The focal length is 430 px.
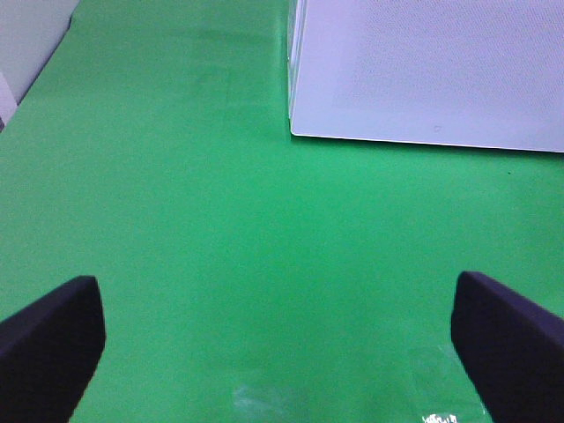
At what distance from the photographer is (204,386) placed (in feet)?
1.121

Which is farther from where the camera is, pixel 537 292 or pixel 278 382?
pixel 537 292

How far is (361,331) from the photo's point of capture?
0.380 meters

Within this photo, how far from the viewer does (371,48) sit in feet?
1.478

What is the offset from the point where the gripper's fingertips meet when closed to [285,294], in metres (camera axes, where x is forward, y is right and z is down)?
(0.279, 0.004, 0.062)

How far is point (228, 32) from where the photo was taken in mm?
717

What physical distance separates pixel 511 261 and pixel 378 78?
0.763 feet

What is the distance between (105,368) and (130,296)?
0.063 metres

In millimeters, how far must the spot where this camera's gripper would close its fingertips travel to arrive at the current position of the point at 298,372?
259

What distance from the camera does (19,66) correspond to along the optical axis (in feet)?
1.871

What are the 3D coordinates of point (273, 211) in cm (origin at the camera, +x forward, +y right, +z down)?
(46.6, -0.7, 2.0)

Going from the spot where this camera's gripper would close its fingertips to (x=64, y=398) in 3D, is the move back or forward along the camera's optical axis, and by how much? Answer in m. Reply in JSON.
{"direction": "back", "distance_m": 0.020}

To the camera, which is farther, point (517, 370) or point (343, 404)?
point (343, 404)

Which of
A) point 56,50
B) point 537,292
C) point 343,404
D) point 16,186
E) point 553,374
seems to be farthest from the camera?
point 56,50

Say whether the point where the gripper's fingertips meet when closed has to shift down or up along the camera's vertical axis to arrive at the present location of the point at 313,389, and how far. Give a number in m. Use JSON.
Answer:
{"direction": "down", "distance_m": 0.123}

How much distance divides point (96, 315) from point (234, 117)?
18.56 inches

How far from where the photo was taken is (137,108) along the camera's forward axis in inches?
22.42

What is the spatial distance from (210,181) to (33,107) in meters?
0.265

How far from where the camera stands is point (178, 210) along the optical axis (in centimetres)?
46.0

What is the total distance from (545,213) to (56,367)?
0.518 m

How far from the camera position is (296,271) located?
1.367 ft

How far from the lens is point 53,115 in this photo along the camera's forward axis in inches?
21.76

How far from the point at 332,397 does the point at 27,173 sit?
39.2 cm

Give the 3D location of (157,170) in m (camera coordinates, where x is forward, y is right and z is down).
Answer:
(0.497, -0.140, -0.025)

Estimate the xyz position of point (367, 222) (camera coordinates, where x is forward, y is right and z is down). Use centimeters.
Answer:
(46.2, 9.2, 3.2)

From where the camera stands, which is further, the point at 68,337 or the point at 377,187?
the point at 377,187

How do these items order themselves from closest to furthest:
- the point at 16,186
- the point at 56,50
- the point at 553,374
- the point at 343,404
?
the point at 553,374 < the point at 343,404 < the point at 16,186 < the point at 56,50
